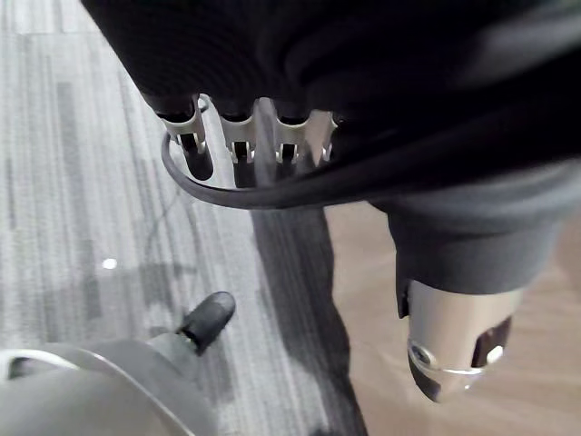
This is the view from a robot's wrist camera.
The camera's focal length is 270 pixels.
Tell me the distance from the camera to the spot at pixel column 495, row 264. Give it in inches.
The depth is 2.4 inches.
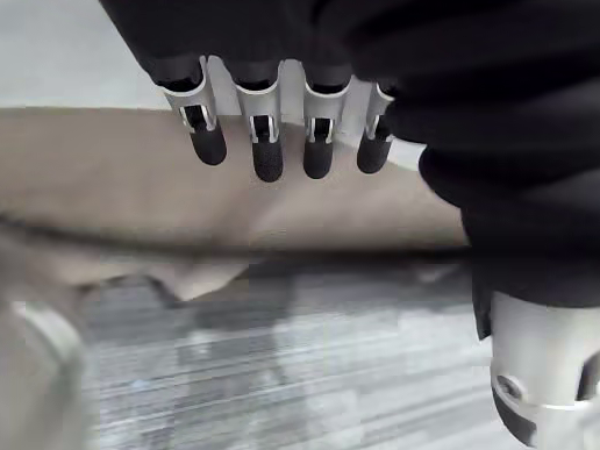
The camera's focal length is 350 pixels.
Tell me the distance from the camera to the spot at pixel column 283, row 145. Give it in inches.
The depth is 6.6 inches.
